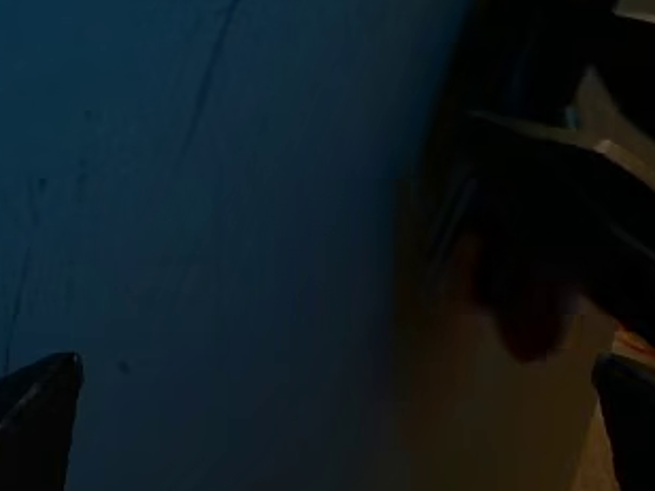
The keys @ (530,26) lies at a distance from the spot at (460,305) of about 8.0 cm.
Looking through the camera, the keys @ (530,26) is about 20.4 cm away.
Taking depth into account, the spot at (269,81) and the spot at (98,213) are 4.3 cm apart.
In the comparison between the spot at (326,251) and the spot at (269,81), the closer to the camera is the spot at (269,81).
Looking at the spot at (460,305) and the spot at (98,213), what sits nearer the lens is the spot at (98,213).
The spot at (154,58) is at a depth of 12.8 cm.
The spot at (379,143) appears at a camera distance of 19.4 cm.
